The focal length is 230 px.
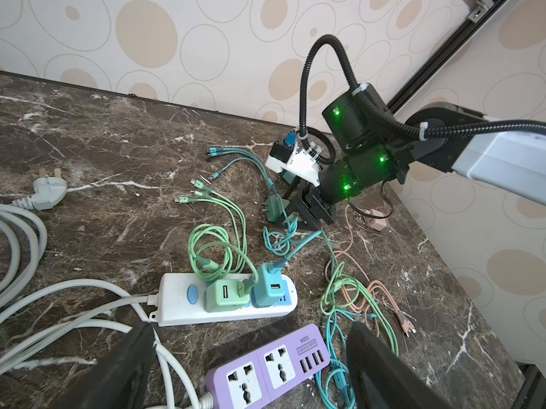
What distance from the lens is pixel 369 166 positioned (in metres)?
0.337

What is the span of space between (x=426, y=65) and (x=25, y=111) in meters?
0.971

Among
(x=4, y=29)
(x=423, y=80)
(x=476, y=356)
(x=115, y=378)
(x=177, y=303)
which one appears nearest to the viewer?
(x=115, y=378)

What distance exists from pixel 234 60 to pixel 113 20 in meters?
0.234

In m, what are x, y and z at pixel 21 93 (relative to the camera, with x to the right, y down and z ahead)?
(-0.390, -0.161, 0.314)

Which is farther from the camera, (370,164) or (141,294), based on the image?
(370,164)

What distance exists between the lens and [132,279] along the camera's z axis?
0.871ft

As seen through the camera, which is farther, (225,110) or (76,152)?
(225,110)

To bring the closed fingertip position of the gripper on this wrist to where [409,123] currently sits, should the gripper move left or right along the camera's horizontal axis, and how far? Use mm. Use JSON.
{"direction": "right", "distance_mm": 171}

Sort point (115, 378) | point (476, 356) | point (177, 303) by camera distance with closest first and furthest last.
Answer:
point (115, 378) → point (177, 303) → point (476, 356)

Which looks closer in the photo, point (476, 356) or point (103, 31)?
point (103, 31)

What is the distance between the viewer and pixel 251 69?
538 millimetres

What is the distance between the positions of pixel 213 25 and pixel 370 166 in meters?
0.385

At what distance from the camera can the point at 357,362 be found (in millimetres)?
88

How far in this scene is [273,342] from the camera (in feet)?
0.941

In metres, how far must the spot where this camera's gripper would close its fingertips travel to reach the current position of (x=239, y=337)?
0.235

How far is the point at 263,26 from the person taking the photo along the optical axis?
0.477 meters

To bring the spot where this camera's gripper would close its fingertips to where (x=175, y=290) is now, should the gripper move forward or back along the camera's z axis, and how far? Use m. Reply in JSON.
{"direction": "forward", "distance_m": 0.164}

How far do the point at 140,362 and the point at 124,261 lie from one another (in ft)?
0.788

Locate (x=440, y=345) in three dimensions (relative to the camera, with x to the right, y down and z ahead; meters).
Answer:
(0.323, 0.259, 0.486)

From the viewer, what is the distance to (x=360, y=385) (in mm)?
87

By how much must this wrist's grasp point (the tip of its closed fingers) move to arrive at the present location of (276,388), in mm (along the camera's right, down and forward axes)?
(14, 143, 167)

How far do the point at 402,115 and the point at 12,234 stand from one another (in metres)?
0.985

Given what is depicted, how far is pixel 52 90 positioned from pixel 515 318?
110.4cm

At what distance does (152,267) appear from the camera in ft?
0.936

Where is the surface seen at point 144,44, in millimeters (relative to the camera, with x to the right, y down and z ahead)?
(-243, -281, 404)

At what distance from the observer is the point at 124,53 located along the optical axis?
401 mm
